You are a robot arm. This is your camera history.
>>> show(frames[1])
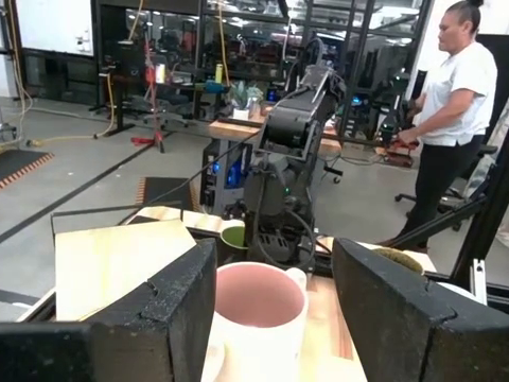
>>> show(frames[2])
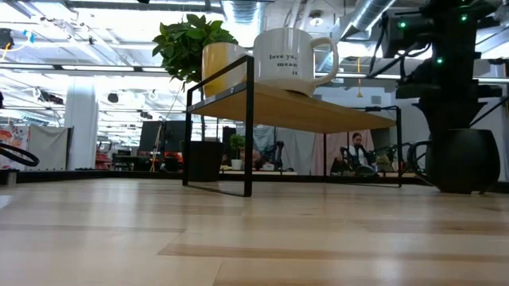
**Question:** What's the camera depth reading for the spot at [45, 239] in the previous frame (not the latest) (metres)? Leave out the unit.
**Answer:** 2.439

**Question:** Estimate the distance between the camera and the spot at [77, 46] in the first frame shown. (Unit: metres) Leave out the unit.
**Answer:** 4.961

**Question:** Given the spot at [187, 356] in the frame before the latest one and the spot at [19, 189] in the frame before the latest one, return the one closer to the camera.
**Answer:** spot at [187, 356] in the frame before the latest one

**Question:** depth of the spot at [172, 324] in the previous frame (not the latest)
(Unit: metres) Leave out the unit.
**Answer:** 0.059

